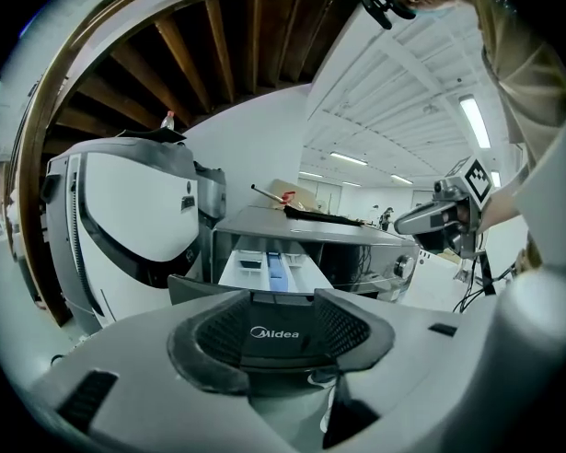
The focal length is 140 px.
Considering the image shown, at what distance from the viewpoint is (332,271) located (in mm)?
267

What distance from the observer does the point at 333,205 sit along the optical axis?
197.93 inches

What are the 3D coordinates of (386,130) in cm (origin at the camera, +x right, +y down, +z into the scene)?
(198.2, -183.8, 195.6)

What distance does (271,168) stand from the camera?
156.1cm

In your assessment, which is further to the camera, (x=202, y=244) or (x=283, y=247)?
(x=202, y=244)

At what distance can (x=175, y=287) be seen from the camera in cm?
9.9

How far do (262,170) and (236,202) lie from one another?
48.4 centimetres

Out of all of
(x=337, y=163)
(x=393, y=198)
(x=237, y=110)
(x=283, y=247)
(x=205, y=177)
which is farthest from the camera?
(x=393, y=198)

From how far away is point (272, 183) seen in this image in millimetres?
1602

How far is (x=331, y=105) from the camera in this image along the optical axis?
1.75m

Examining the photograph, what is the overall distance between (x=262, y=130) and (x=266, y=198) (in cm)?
81.1

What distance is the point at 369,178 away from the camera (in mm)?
4565

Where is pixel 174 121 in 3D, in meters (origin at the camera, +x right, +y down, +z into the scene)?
(-1.117, -1.072, 0.987)

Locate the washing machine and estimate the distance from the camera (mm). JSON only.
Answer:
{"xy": [356, 249], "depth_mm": 267}

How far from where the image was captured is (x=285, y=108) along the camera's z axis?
4.465 feet

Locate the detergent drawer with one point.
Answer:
(270, 269)

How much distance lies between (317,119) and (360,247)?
111.91 inches

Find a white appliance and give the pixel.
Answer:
[136,217]

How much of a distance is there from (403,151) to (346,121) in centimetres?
173.9

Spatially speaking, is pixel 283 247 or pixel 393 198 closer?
pixel 283 247
